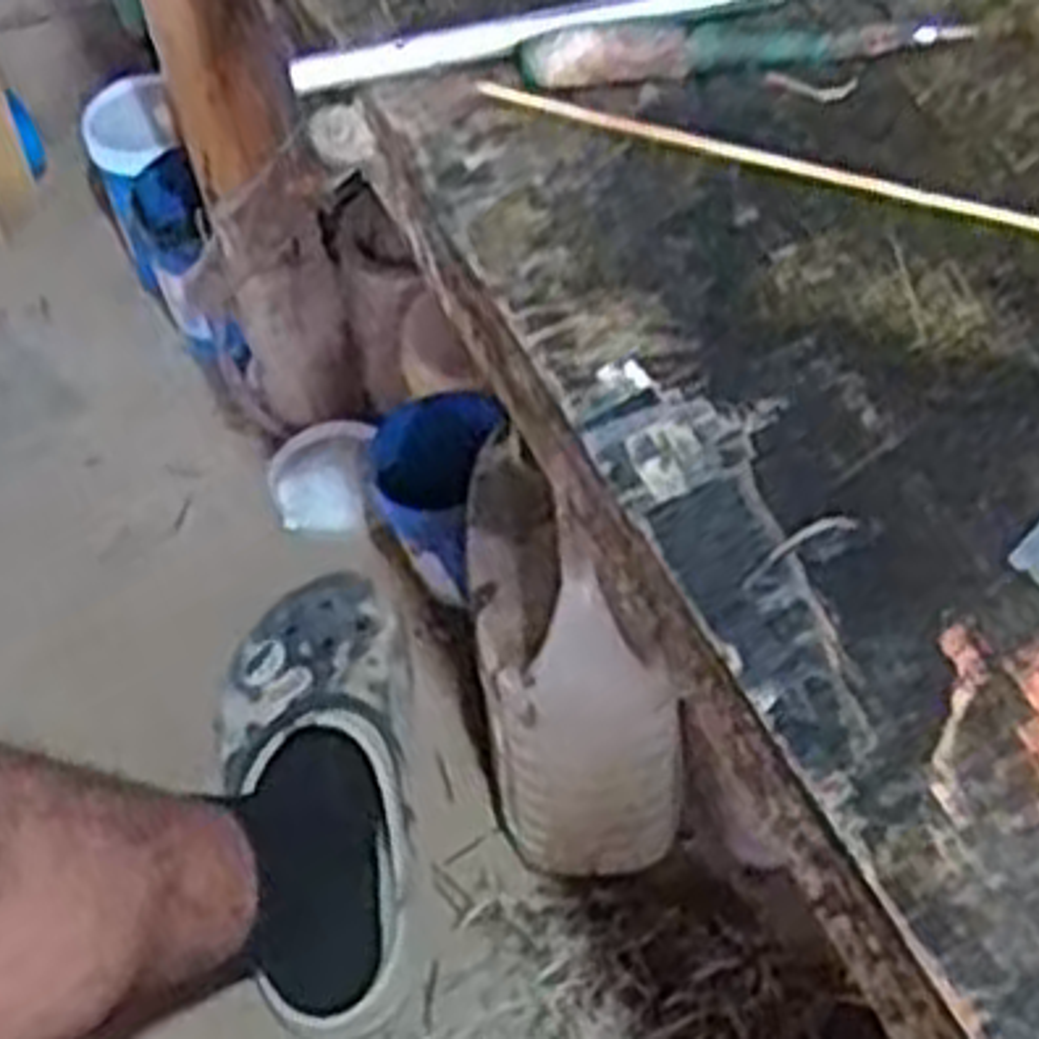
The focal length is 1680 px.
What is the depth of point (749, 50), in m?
0.529
